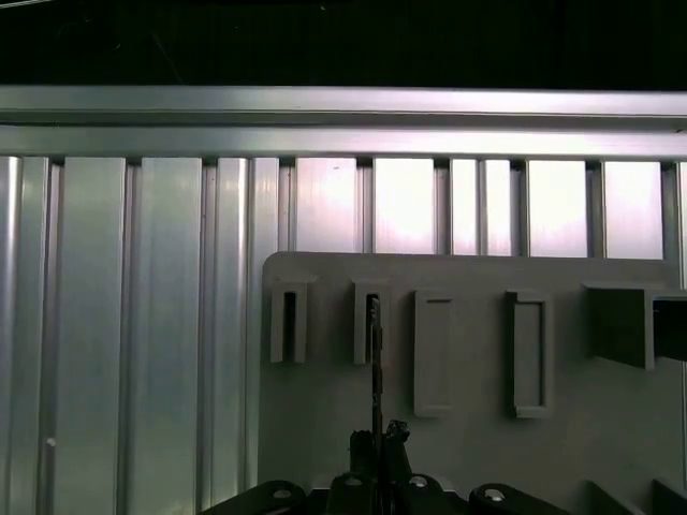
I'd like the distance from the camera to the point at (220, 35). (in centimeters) Looks like 100.2 cm.
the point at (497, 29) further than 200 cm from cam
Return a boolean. False
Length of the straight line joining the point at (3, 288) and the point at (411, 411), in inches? Straight line: 8.4 in.
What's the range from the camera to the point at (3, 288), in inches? Maybe 8.3 in.
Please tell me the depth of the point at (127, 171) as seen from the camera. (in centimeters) That's 21.6 cm.
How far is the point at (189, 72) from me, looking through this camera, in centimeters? It's about 99.5 cm away.
